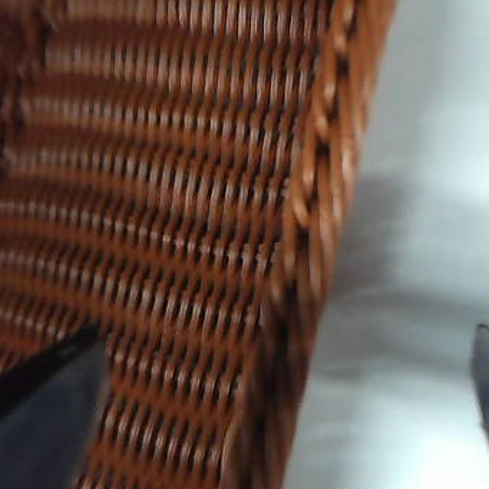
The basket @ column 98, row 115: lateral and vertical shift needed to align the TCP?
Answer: Left by 75 millimetres / up by 18 millimetres
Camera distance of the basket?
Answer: Around 252 millimetres
